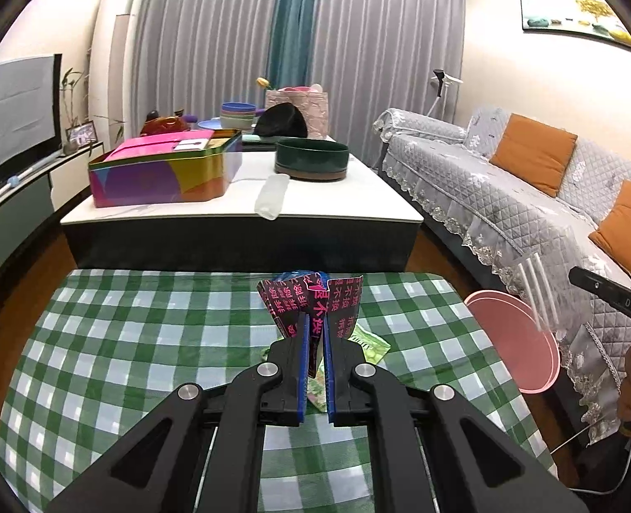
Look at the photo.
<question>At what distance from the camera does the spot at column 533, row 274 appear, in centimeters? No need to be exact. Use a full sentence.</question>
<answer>From the lens, the spot at column 533, row 274 is about 55 cm away.</answer>
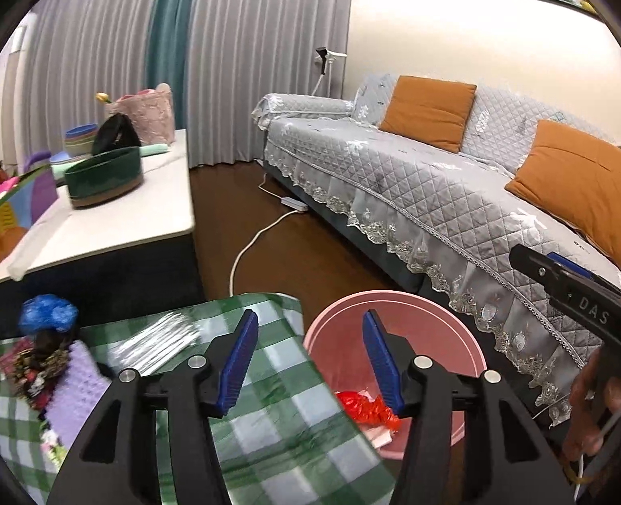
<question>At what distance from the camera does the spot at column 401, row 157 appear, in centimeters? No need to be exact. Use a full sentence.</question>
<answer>From the lens, the spot at column 401, row 157 is about 62 cm away.</answer>
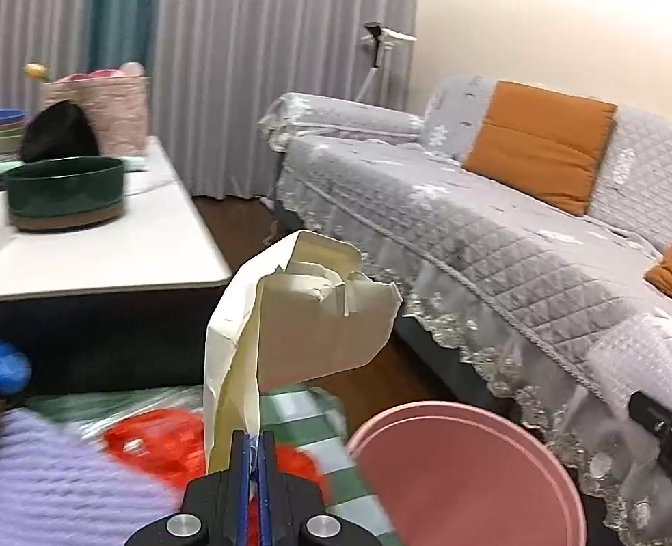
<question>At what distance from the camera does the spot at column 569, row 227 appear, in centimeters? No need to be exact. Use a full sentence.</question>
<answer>From the lens, the spot at column 569, row 227 is about 88 cm away.</answer>
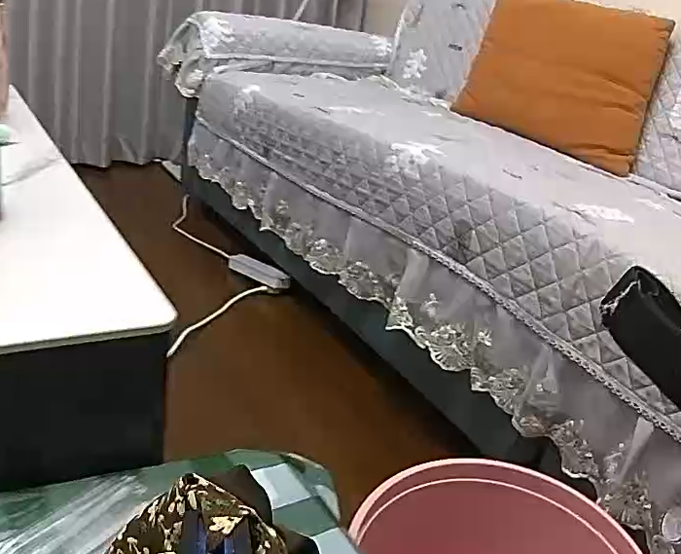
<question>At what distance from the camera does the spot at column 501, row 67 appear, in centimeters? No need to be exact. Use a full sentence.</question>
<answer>From the lens, the spot at column 501, row 67 is about 141 cm away.</answer>
